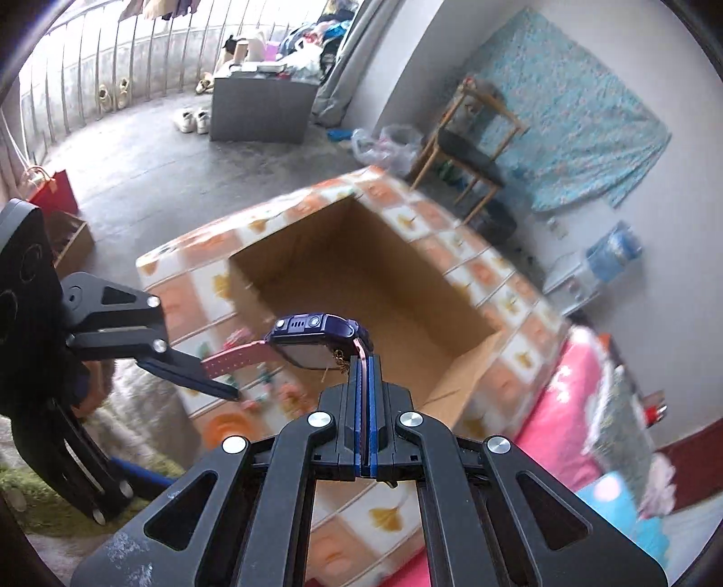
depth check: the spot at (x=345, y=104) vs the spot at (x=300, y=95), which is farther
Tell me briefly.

Farther: the spot at (x=345, y=104)

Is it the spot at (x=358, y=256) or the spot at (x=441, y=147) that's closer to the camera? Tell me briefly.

The spot at (x=358, y=256) is closer.

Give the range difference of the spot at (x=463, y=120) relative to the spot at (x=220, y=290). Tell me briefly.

Around 107.6 centimetres deeper.

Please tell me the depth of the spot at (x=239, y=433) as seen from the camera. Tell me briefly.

27.1 centimetres.

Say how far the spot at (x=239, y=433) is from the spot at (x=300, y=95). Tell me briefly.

Best guess: 147.6 centimetres.

